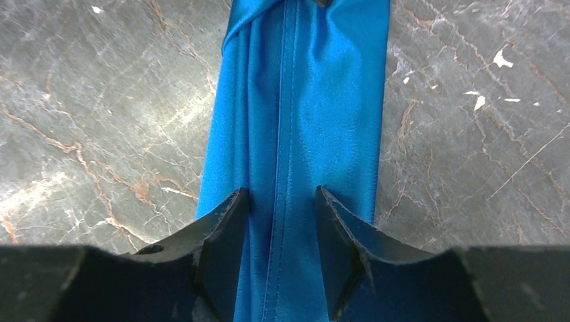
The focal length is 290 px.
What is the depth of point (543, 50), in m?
0.156
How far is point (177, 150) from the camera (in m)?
0.169
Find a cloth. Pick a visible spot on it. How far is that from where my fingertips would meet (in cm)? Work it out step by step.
Where the fingertips would meet: pixel (280, 194), depth ~ 15.0 cm
Cloth: pixel (294, 142), depth ~ 15.6 cm
Forward = object depth - fingertip depth = 15.6 - 15.0 = 0.6 cm
Right of the fingertips ~ 0.7 cm
Down from the fingertips ~ -2.7 cm
Straight-line distance = sqrt(forward**2 + right**2 + down**2) = sqrt(0.6**2 + 0.7**2 + (-2.7)**2) = 2.9 cm
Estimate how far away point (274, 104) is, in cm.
15.6
